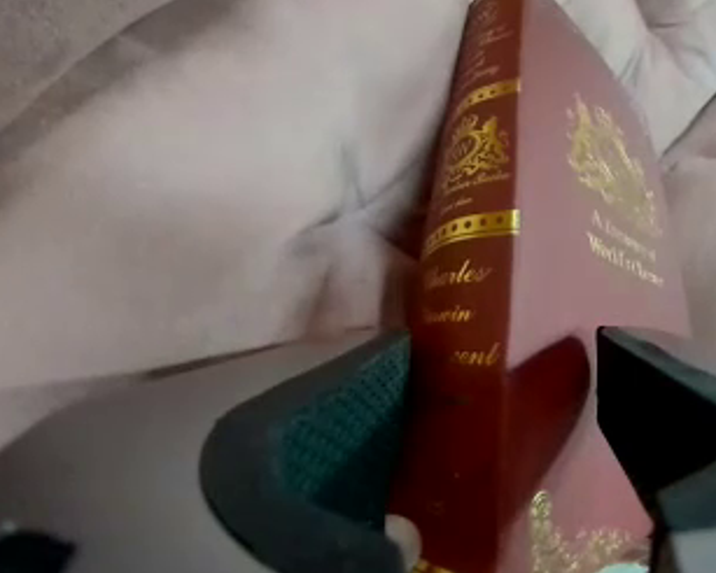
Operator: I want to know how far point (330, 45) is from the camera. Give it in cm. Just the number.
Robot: 10.1
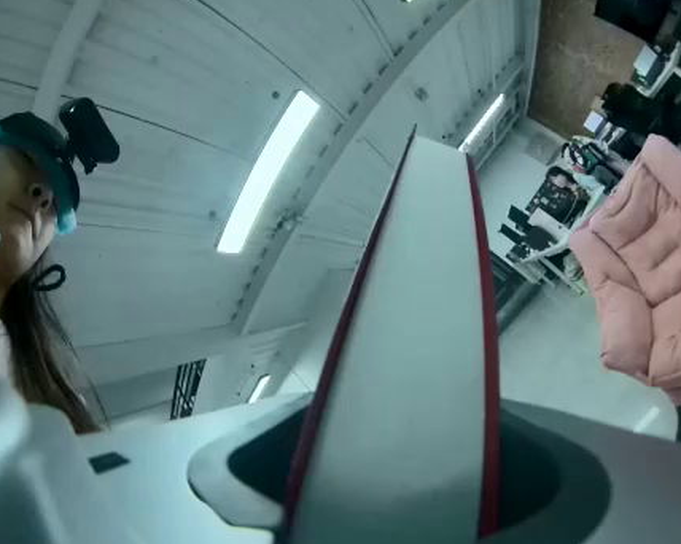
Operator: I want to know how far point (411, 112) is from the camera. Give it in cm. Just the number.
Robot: 239.0
